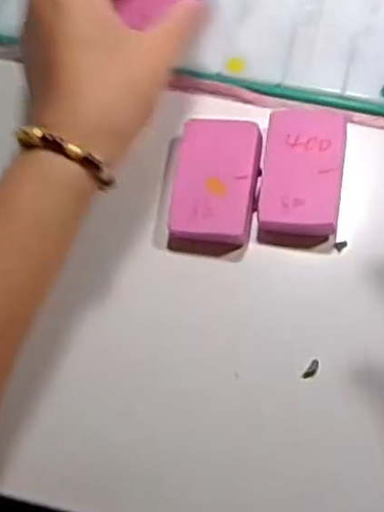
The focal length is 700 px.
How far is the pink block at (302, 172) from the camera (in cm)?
40.8
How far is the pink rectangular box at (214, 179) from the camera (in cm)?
41.1
